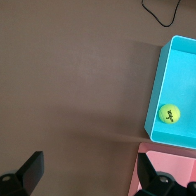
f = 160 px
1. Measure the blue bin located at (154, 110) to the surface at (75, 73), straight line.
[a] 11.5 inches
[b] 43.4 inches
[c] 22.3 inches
a
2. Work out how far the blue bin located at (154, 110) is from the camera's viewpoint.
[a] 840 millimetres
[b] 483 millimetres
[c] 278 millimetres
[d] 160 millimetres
b
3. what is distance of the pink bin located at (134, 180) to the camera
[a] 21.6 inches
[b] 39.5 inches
a
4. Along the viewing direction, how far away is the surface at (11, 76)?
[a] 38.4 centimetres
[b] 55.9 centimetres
b
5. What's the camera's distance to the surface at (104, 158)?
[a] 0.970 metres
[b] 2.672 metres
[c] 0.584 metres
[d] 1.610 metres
c
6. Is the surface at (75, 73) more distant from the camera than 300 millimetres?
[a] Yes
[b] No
a
